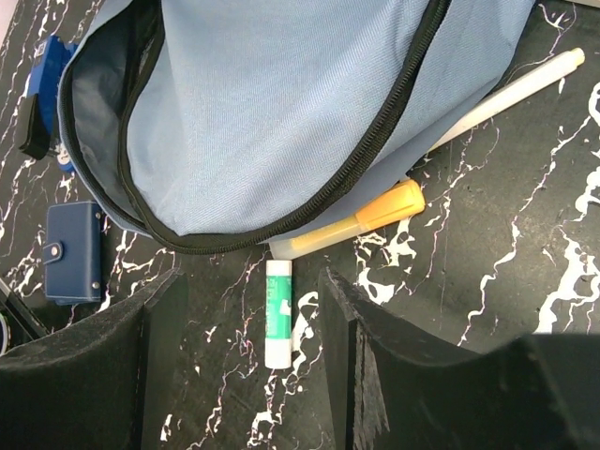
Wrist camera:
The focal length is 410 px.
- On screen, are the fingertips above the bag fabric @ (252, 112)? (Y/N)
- N.
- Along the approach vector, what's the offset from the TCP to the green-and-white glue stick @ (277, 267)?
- 3.7 in from the fingertips.
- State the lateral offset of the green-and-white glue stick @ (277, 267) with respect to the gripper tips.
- Estimate: 0.5 in to the right.
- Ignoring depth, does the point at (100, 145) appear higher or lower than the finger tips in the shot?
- The point at (100, 145) is higher in the shot.
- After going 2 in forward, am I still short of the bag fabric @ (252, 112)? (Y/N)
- Y.
